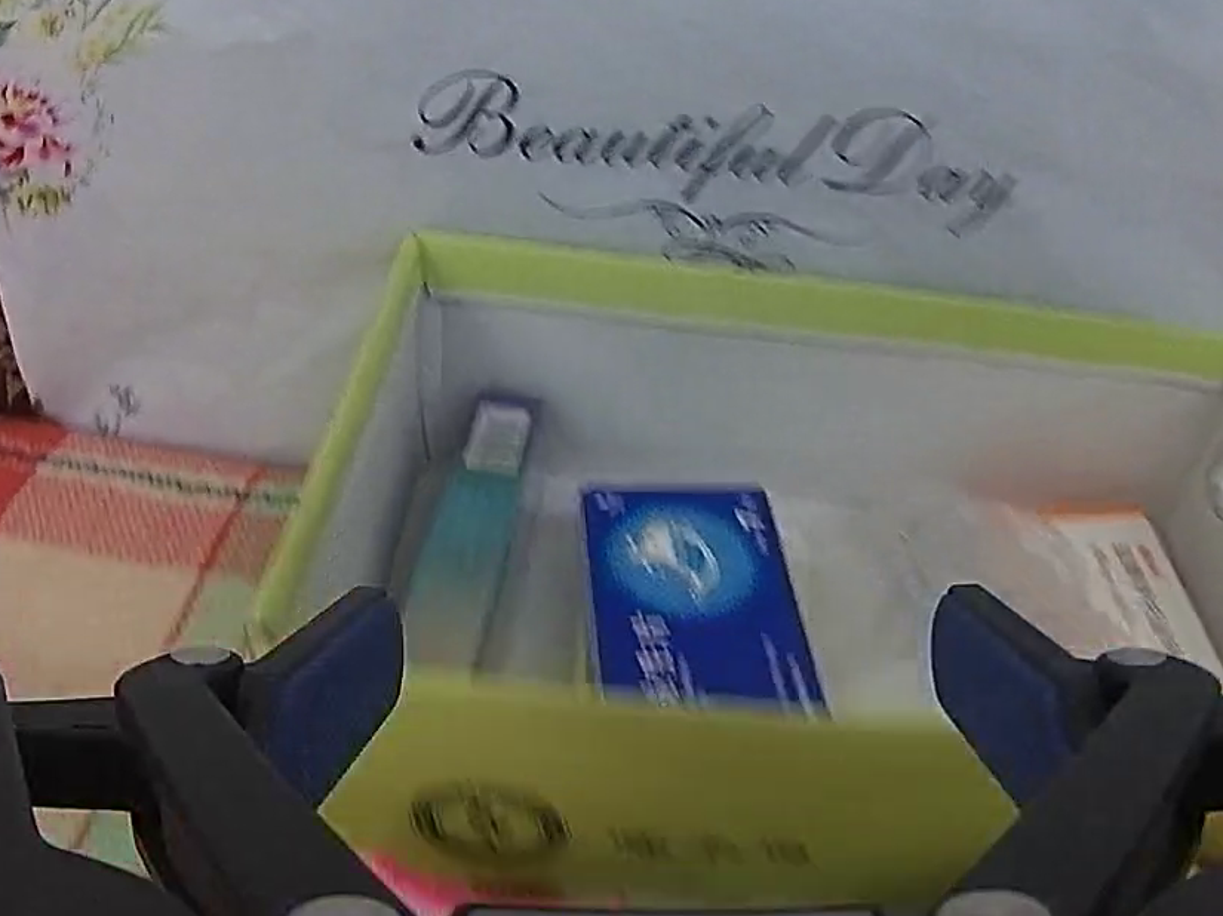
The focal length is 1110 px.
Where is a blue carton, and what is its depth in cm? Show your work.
Position in the image: (693, 599)
Edge pixels: (592, 599), (795, 601)
Apparent size = sqrt((795 - 592)^2 + (601 - 599)^2) = 203 px
Actual size ≈ 5.6 cm
Distance from the camera = focal length * actual size / apparent size = 1110 * 5.6 / 203 = 30.6 cm
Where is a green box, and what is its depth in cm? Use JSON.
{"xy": [651, 365], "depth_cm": 34.1}
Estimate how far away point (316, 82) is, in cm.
29.5
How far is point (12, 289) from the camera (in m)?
0.334
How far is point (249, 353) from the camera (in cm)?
34.9
